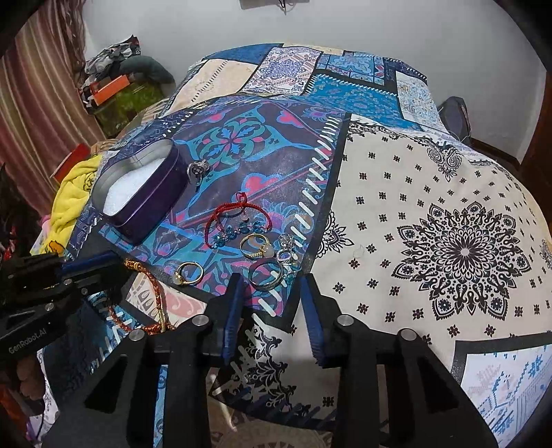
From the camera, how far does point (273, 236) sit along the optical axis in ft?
0.490

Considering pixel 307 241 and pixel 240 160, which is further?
pixel 240 160

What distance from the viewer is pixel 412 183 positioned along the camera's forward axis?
0.147 m

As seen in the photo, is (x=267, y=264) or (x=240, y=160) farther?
(x=240, y=160)

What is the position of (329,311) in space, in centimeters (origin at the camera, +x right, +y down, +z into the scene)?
(2.6, 3.6, 8.5)

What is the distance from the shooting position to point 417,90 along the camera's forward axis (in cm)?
38.3

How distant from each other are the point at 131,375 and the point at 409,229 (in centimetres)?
17.8

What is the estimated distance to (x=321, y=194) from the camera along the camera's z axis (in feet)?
0.517

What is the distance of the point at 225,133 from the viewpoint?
0.204m

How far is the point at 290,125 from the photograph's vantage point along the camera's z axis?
19.0cm

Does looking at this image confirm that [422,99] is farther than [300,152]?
Yes

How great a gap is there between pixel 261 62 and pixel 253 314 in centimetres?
67.5

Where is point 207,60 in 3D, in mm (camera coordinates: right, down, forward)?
(-197, -533, 502)

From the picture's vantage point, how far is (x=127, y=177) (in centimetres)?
17.6

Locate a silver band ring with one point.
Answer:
[266, 276]

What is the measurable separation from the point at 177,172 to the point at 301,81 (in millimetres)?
444

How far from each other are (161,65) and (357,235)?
1779 millimetres

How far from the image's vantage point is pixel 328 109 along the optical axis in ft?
0.720

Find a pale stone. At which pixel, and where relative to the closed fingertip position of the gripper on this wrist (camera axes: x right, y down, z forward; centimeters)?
(257, 246), offset (-0.9, -2.4, 1.5)
